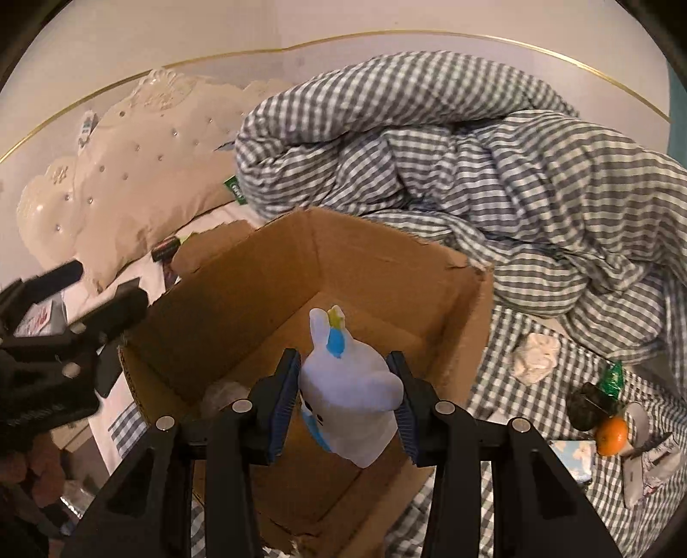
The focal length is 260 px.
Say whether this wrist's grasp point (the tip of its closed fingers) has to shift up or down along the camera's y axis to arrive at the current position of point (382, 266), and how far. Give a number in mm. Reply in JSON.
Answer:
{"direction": "up", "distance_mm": 62}

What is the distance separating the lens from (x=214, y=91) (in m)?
0.89

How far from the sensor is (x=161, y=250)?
1.583 ft

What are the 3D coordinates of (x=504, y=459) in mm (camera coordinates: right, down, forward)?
(48, 52, 56)

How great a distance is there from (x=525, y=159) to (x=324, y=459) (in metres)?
0.45

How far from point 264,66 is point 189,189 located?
1.08m

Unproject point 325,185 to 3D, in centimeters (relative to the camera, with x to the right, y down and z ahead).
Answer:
(-3.3, -18.3, 44.7)

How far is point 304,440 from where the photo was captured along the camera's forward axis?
0.812ft

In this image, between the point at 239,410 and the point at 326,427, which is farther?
the point at 326,427

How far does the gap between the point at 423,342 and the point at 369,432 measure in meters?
0.26

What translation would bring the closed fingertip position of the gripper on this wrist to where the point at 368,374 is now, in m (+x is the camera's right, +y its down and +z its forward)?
(0.007, -0.007, -0.042)

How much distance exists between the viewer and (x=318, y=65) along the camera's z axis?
108.9cm

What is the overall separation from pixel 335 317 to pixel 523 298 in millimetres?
361

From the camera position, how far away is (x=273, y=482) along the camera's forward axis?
0.21m

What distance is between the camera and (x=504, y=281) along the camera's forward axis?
1.178 ft

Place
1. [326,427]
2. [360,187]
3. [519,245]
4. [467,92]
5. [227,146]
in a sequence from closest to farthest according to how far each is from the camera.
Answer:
1. [326,427]
2. [467,92]
3. [519,245]
4. [360,187]
5. [227,146]

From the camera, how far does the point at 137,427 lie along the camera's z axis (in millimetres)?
241

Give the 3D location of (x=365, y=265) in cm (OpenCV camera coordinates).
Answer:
(2.7, -2.8, 33.0)

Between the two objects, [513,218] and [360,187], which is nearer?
[513,218]

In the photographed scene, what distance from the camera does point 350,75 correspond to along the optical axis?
0.29m

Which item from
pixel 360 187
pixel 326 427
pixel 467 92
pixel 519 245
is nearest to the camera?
pixel 326 427

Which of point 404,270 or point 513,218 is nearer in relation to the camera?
point 404,270

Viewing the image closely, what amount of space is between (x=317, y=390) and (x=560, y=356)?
15.31 inches

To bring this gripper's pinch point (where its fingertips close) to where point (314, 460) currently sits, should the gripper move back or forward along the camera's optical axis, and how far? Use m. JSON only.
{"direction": "forward", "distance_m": 0.100}

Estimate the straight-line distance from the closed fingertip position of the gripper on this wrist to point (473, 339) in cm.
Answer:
11.6

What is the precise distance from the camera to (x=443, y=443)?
65mm

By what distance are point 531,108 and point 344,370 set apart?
49.2cm
